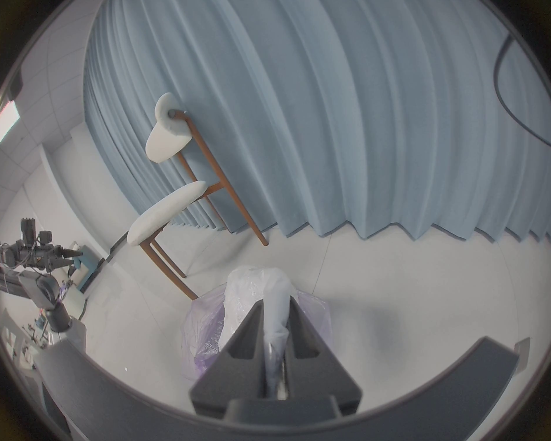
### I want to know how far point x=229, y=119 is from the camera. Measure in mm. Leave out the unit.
450

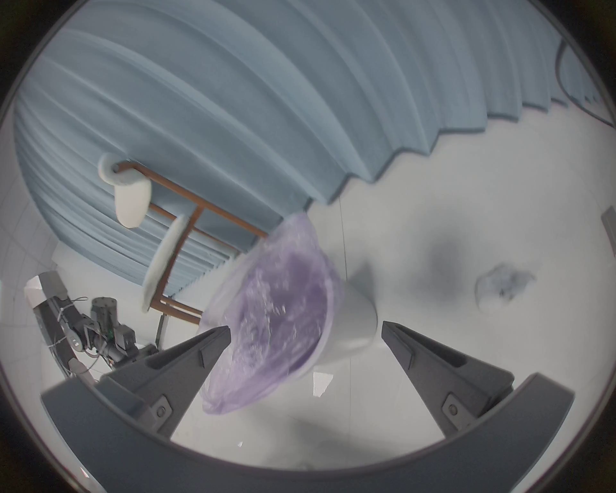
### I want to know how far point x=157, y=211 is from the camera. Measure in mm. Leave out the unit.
619

